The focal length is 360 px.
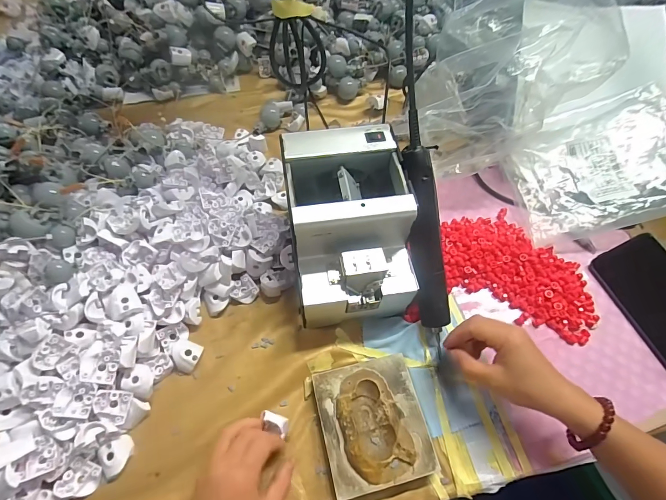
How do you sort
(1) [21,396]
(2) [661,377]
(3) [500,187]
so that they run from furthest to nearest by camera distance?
(3) [500,187] → (2) [661,377] → (1) [21,396]

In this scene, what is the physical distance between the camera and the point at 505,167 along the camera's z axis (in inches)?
22.21

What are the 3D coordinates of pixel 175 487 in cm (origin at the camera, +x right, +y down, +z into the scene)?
(-15.4, 23.2, 35.1)

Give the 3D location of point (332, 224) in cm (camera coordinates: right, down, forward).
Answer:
(0.0, -2.5, 34.8)

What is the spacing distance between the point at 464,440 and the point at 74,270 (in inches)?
18.12

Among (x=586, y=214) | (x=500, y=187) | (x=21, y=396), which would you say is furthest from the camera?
(x=500, y=187)

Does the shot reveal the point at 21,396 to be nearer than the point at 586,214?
Yes

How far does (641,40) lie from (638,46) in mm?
13

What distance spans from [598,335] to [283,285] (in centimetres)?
40.3

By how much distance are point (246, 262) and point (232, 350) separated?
0.106m

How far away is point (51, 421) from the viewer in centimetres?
33.5

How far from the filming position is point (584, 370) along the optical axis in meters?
0.433

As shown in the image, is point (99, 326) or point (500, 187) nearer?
point (99, 326)

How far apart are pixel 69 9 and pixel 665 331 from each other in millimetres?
1136

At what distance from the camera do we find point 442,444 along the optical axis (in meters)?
0.378

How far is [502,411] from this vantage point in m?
0.393

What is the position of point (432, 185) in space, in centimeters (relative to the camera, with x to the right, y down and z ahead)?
(11.0, -7.2, 40.0)

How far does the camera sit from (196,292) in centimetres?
44.1

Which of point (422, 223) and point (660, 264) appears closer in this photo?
point (422, 223)

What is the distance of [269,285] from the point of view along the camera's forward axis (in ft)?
1.432

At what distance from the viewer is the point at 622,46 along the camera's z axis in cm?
46.7

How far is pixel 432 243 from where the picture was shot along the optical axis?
0.408m

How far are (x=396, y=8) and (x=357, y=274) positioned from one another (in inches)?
24.81
